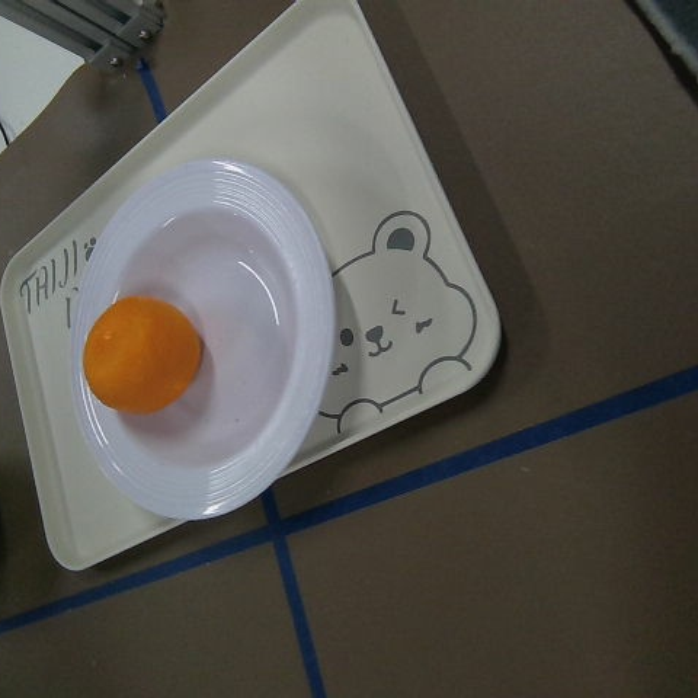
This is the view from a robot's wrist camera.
(1) For the orange, is its width over 4 cm?
A) Yes B) No
Solution: A
(2) Can you tell how far the tray is from the camera?
A) 168.7 cm B) 84.5 cm C) 42.4 cm D) 336.5 cm
Solution: C
(3) How far back from the lens is the orange?
A) 41.7 cm B) 80.1 cm
Solution: A
